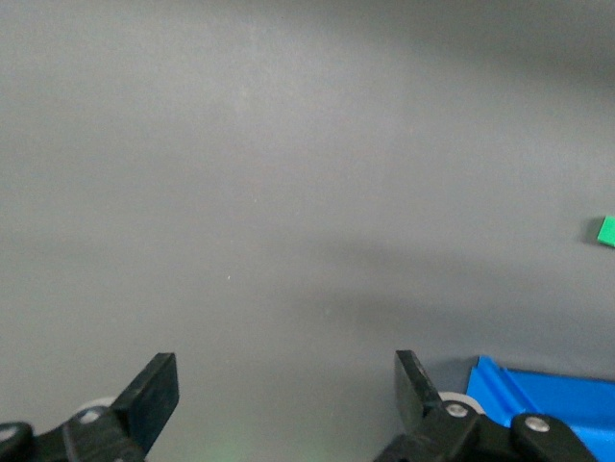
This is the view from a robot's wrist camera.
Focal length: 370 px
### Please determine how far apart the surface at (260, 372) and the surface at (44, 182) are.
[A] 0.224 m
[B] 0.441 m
[B]

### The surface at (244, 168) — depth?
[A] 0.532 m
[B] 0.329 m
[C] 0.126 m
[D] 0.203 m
[A]

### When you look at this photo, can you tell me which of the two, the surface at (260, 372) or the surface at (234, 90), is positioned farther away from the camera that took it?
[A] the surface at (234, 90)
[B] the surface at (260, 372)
[B]

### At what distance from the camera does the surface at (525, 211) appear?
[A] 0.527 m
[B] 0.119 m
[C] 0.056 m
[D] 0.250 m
[A]

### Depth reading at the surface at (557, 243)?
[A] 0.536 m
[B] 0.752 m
[A]

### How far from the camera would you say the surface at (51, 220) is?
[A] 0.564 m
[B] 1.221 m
[A]

